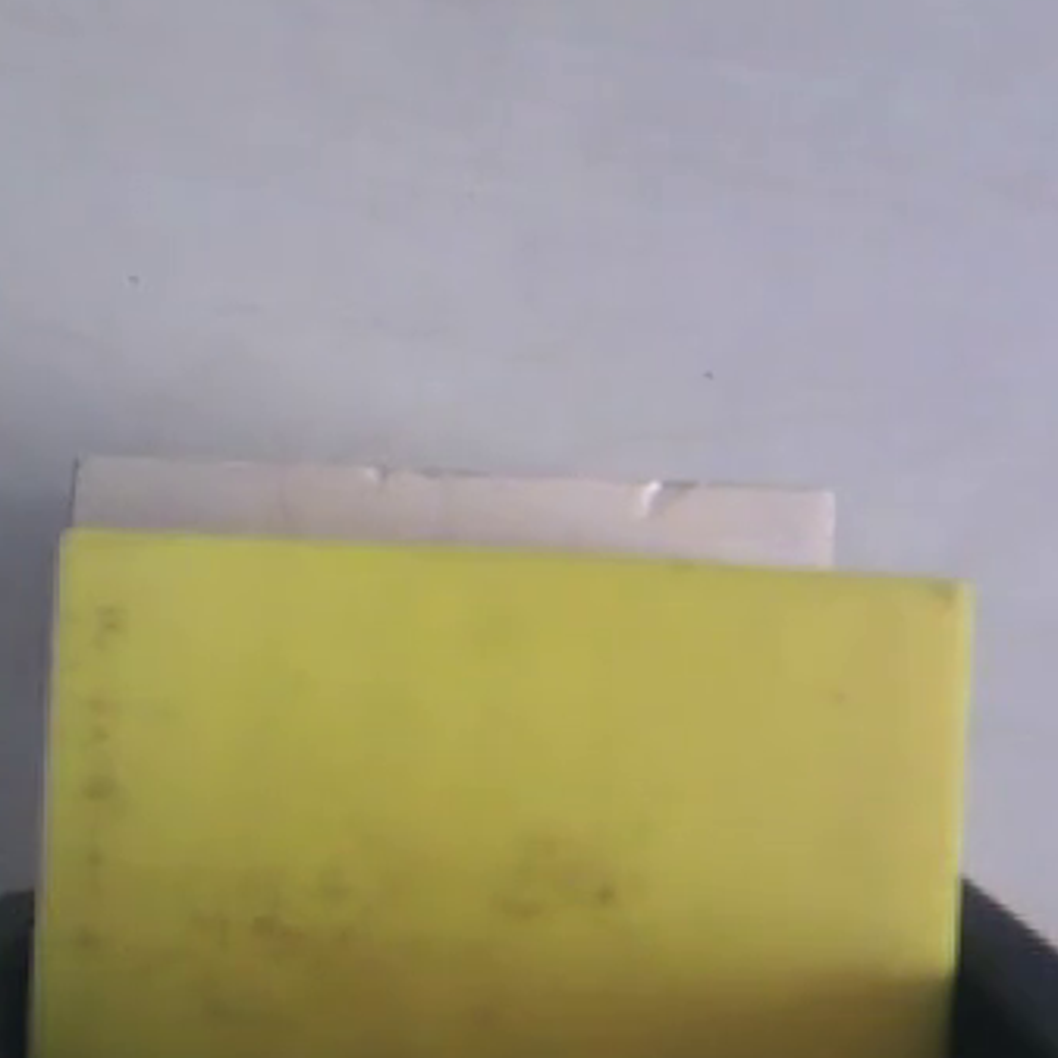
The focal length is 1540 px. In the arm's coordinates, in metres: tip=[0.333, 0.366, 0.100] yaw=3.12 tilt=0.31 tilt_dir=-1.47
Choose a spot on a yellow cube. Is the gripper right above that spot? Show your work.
Yellow cube: at (494, 946)
Where the gripper would land: (477, 1001)
Offset right in the image ≈ 0.001 m
Offset up in the image ≈ 0.010 m
Image right, in the arm's axes = (cos(yaw), sin(yaw)) = (cos(3.12), sin(3.12)) = (-1.000, 0.022)
Image up, in the arm's axes = (-sin(yaw), cos(yaw)) = (-0.022, -1.000)
Move = offset right · image right + offset up · image up = 0.001 · (-1.000, 0.022) + 0.010 · (-0.022, -1.000) = (-0.001, -0.010) m
Goal = tip + move = (0.333, 0.366) + (-0.001, -0.010) = (0.332, 0.356) m
Length of the move = √((-0.001)² + (-0.010)²) = 0.010 m
Lined up (within 0.02 m)? 0.010 < 0.02, so yes
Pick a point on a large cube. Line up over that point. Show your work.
Large cube: at (447, 513)
Where the gripper would land: (477, 1001)
Offset right in the image ≈ -0.005 m
Offset up in the image ≈ 0.038 m
Image right, in the arm's axes = (cos(yaw), sin(yaw)) = (cos(3.12), sin(3.12)) = (-1.000, 0.022)
Image up, in the arm's axes = (-sin(yaw), cos(yaw)) = (-0.022, -1.000)
Move = offset right · image right + offset up · image up = -0.005 · (-1.000, 0.022) + 0.038 · (-0.022, -1.000) = (0.004, -0.038) m
Goal = tip + move = (0.333, 0.366) + (0.004, -0.038) = (0.337, 0.328) m
Length of the move = √(0.004² + (-0.038)²) = 0.038 m
Lined up already (within 0.02 m)? 0.038 ≥ 0.02, so no
